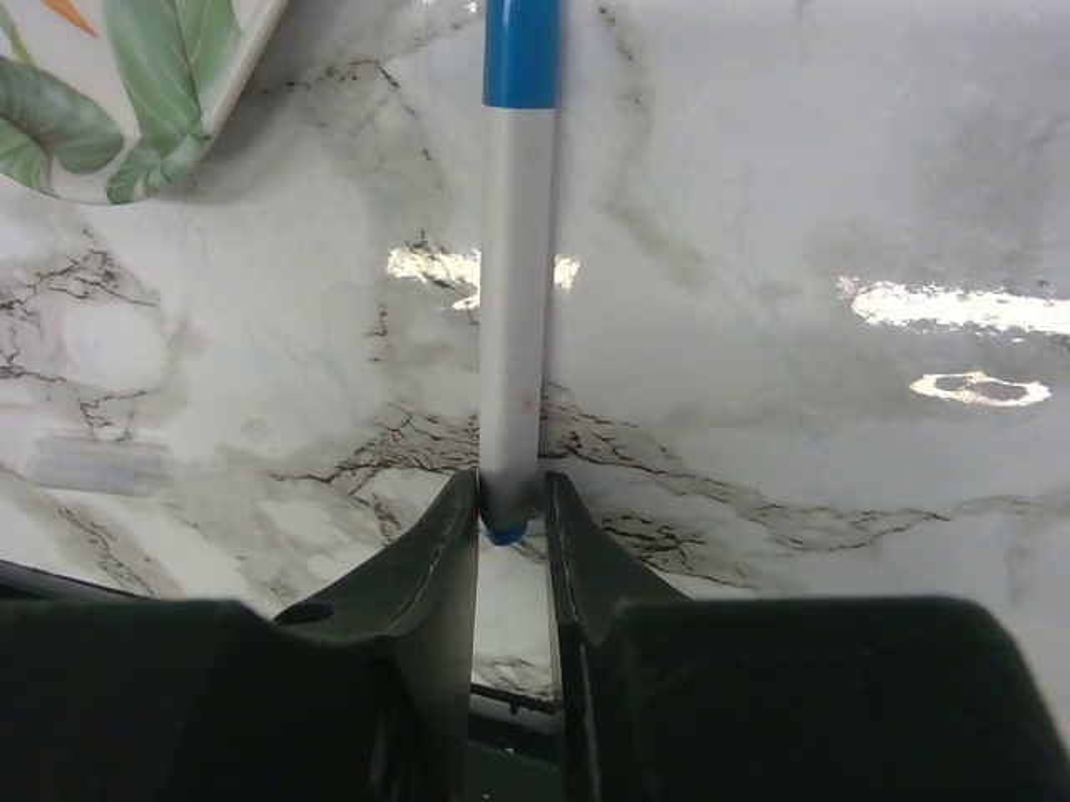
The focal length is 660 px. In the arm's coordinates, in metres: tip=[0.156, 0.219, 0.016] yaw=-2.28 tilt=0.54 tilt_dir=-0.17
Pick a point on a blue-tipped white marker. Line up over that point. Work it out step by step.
Blue-tipped white marker: at (522, 57)
Spot straight below the gripper: (512, 491)
Error right in the image ~ 0.006 m
Error up in the image ~ 0.087 m
Image right, in the arm's axes = (cos(yaw), sin(yaw)) = (cos(-2.28), sin(-2.28)) = (-0.651, -0.759)
Image up, in the arm's axes = (-sin(yaw), cos(yaw)) = (0.759, -0.651)
Move = error right * image right + error up * image up = 0.006 * (-0.651, -0.759) + 0.087 * (0.759, -0.651) = (0.062, -0.061) m
Goal = tip + move = (0.156, 0.219) + (0.062, -0.061) = (0.218, 0.158) m
Length of the move = sqrt(0.062**2 + (-0.061)**2) = 0.087 m
Lined up before the move (within 0.02 m)? 0.087 >= 0.02, so no
